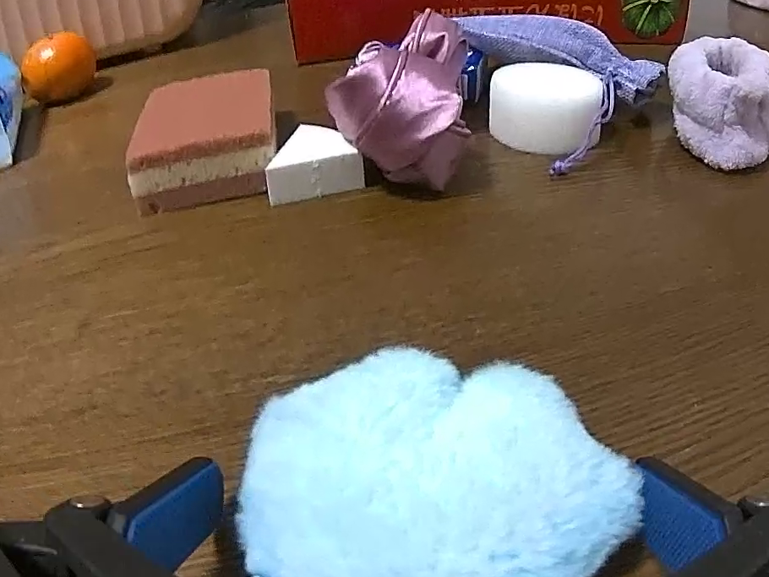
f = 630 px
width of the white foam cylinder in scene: 5.4 cm
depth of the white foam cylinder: 29.4 cm
